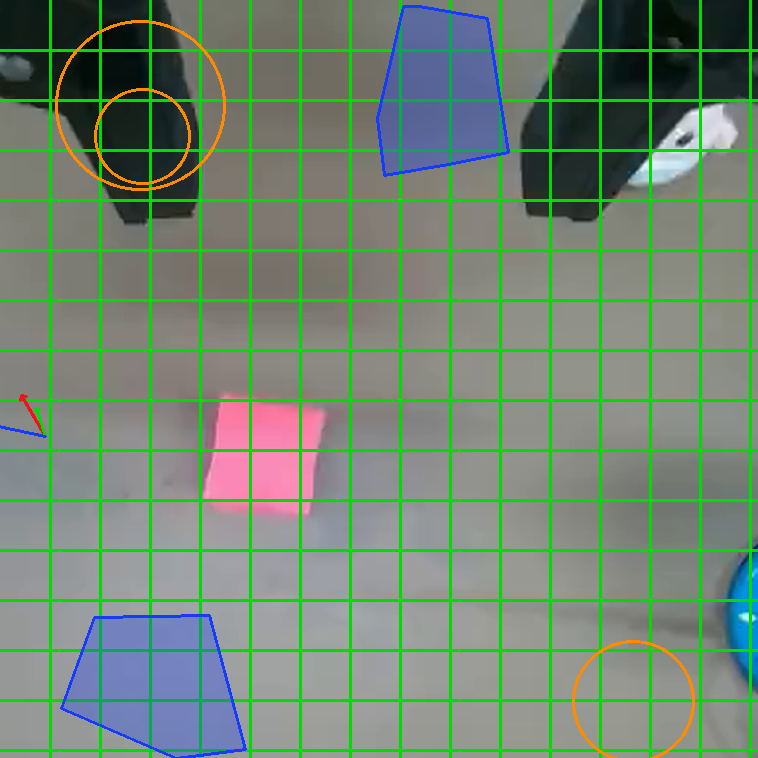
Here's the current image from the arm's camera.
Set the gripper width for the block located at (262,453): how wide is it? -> 60 mm
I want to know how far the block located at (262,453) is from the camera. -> 424 mm
